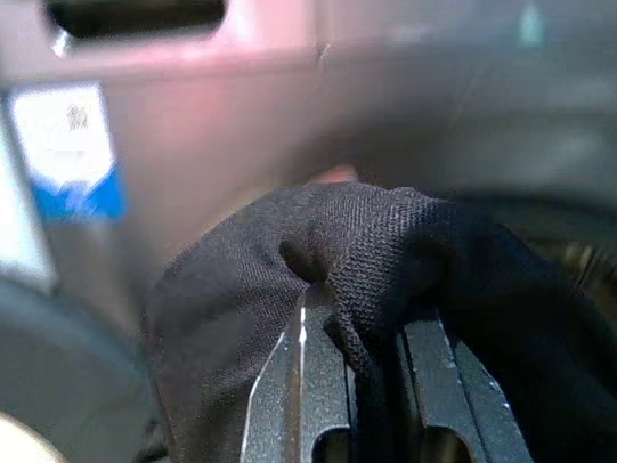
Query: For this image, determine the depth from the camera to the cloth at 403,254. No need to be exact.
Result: 0.09 m from the camera.
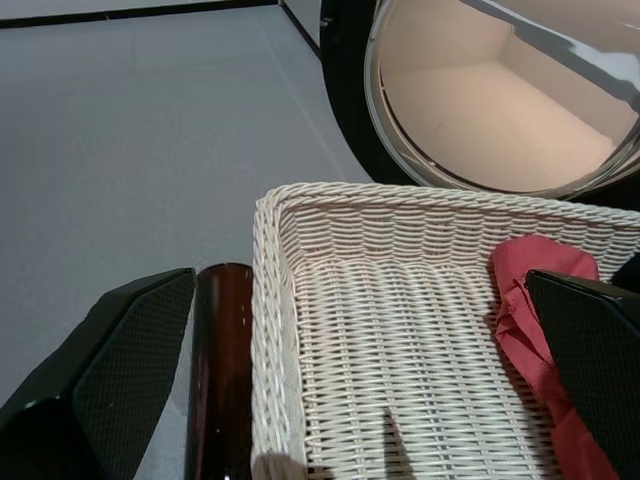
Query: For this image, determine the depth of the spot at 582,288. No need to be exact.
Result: 0.09 m from the camera.
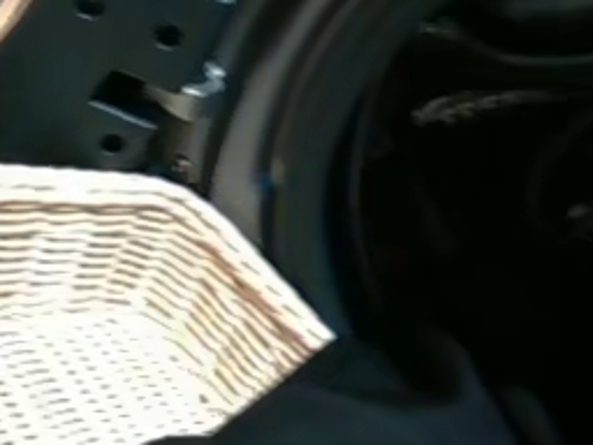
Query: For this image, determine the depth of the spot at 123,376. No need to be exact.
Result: 0.40 m from the camera.
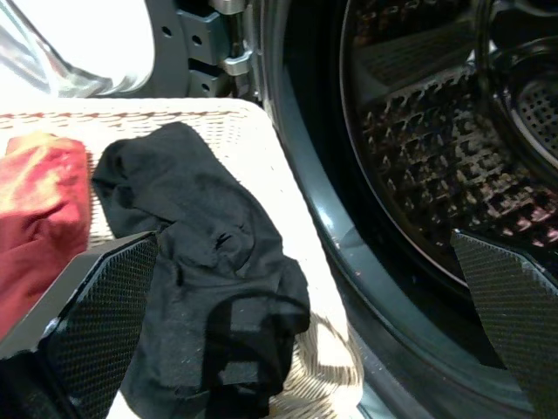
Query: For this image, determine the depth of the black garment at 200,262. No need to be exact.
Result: 0.28 m from the camera.
